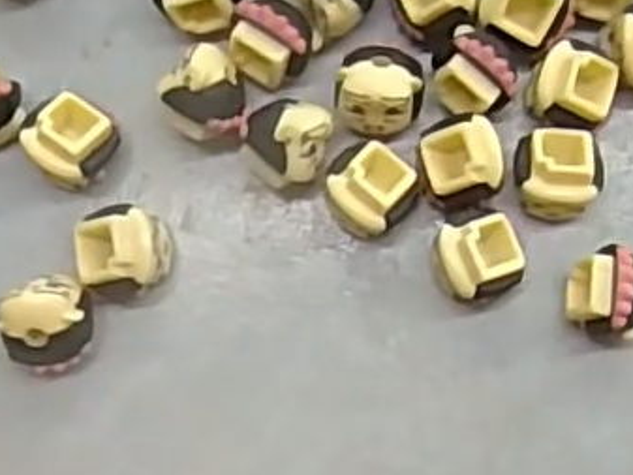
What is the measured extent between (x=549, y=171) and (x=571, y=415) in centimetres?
4.5

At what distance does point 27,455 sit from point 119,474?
1.7 cm

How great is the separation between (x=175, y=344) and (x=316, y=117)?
5.0 cm

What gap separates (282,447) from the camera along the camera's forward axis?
203mm

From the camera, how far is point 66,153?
20.0cm

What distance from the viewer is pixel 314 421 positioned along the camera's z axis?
0.204 m

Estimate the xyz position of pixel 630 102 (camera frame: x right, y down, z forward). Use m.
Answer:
(0.061, -0.026, 0.207)

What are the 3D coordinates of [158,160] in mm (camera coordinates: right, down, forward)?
(-30, -15, 211)

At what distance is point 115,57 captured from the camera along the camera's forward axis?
216 mm

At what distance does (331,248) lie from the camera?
0.682 ft

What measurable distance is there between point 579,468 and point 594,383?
16 mm

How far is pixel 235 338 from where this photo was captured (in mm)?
207

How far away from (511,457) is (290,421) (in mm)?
41

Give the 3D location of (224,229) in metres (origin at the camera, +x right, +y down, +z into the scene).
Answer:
(-0.017, -0.001, 0.210)

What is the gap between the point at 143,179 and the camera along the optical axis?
0.210 m

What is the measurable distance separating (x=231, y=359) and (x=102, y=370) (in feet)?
0.079

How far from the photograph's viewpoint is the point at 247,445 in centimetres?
20.4

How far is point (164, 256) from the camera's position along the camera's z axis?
0.673ft
